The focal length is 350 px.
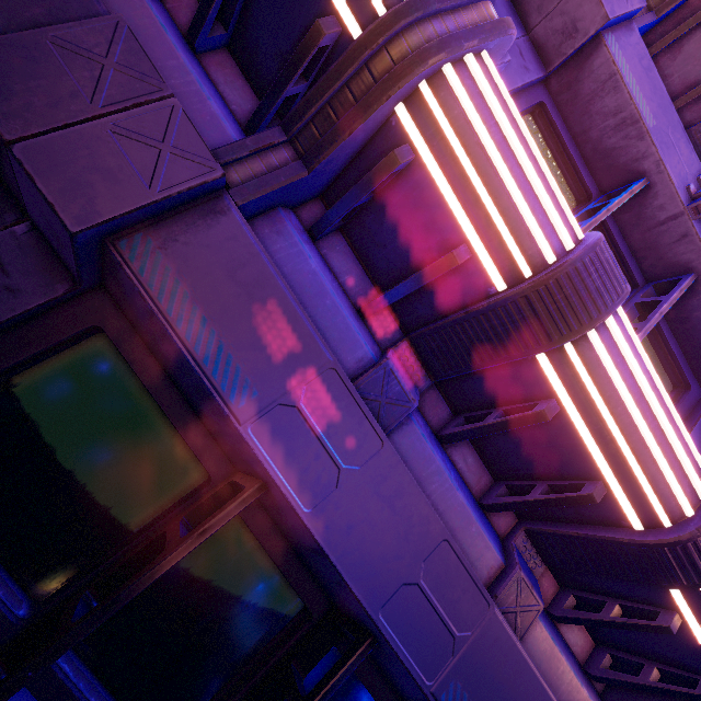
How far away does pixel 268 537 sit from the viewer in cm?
230

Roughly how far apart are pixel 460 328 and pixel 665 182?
3.21 meters

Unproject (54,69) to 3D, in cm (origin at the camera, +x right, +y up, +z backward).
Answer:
(-132, 125, -156)

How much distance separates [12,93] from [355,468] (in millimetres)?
2353

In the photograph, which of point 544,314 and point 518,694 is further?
point 518,694

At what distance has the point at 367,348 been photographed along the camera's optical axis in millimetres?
2430

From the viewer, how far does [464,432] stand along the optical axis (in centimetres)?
255

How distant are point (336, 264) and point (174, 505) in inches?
76.5

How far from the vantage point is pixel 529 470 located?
265cm

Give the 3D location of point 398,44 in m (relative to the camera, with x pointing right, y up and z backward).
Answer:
(0.24, 1.57, -1.79)

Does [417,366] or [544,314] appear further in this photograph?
[417,366]

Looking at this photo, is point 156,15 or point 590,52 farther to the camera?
point 590,52

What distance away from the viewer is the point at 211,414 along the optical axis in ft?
6.42

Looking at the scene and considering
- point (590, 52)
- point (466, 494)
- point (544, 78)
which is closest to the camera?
point (466, 494)

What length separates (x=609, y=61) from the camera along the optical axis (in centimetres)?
342

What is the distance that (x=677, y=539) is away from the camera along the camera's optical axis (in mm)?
2162

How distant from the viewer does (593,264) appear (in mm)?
1969

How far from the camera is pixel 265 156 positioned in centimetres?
206

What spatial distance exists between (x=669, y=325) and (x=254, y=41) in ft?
16.7

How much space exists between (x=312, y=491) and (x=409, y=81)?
220 centimetres

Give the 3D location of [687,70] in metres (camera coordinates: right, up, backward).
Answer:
(3.93, 3.26, -4.09)

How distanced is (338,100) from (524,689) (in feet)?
12.4

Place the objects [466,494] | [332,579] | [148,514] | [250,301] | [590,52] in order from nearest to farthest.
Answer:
[250,301] < [332,579] < [148,514] < [466,494] < [590,52]
